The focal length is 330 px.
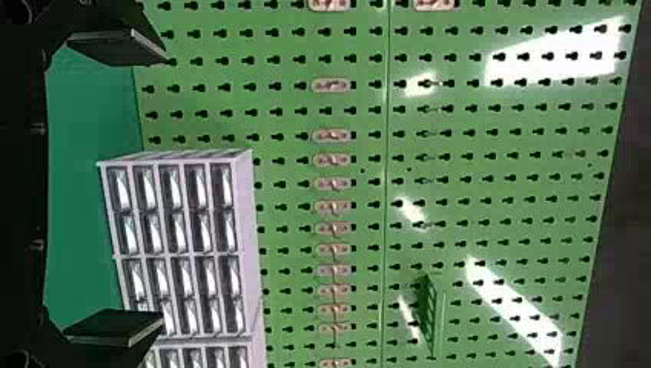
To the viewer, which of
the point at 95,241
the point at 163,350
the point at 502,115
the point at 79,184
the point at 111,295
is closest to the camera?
the point at 79,184

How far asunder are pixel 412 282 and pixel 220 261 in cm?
43.4

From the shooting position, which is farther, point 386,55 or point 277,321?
point 277,321

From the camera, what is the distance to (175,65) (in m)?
0.653

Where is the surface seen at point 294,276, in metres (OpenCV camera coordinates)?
(-0.069, 0.204, 0.745)

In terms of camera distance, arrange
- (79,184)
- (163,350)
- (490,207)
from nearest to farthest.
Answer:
1. (79,184)
2. (163,350)
3. (490,207)

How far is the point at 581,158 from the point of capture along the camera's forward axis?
2.322 feet

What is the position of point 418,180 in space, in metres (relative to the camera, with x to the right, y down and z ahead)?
(0.205, -0.013, 0.725)

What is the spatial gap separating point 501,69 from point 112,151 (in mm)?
746

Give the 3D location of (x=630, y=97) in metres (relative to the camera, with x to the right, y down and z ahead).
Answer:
(0.693, -0.202, 0.746)

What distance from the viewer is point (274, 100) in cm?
65.7

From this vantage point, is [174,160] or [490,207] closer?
[174,160]

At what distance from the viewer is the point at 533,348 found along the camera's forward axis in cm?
81.3

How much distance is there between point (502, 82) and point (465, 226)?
0.311m

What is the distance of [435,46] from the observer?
25.42 inches

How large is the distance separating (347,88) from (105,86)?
16.80 inches

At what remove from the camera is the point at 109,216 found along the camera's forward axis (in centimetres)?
54.3

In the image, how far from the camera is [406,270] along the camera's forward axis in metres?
0.752

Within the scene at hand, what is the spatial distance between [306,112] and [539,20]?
1.612 ft

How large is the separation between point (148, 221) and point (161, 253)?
59 mm

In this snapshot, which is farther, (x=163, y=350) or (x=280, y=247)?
(x=280, y=247)

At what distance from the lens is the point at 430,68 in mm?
654

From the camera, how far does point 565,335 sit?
0.807 m
